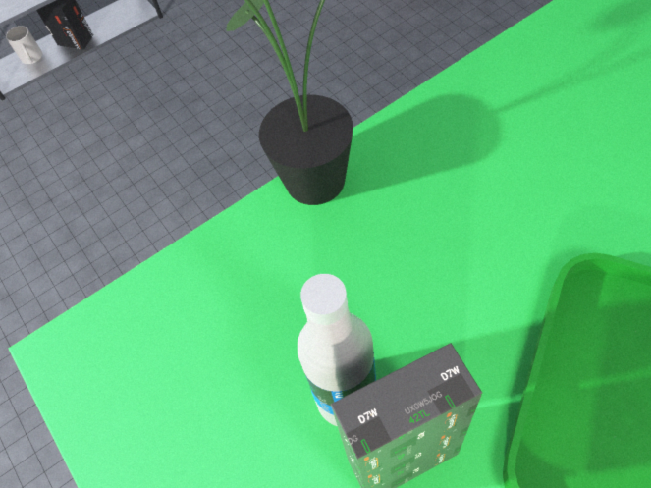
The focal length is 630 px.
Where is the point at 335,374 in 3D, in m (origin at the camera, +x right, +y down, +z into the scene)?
(0.007, 0.099, 0.478)

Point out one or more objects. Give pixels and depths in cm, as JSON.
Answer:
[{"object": "bottle", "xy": [333, 344], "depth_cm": 45.5}, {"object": "box", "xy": [407, 420], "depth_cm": 41.2}]

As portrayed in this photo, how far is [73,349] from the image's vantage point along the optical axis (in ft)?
2.205

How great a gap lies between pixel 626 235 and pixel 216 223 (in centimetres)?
45.5

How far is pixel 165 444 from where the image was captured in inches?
24.09

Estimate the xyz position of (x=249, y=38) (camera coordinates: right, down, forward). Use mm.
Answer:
(-239, -649, 2013)

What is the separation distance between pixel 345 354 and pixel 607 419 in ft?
0.927

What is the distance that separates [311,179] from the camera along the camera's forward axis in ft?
2.206

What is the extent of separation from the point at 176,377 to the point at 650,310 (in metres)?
0.482

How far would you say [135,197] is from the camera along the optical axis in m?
1.738

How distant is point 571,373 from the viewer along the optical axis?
0.604m

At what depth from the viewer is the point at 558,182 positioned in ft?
2.358

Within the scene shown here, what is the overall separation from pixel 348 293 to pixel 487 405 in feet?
0.593

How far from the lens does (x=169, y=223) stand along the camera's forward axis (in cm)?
168.5

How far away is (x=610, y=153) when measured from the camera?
73.2 cm

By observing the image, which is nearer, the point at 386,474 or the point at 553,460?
the point at 386,474
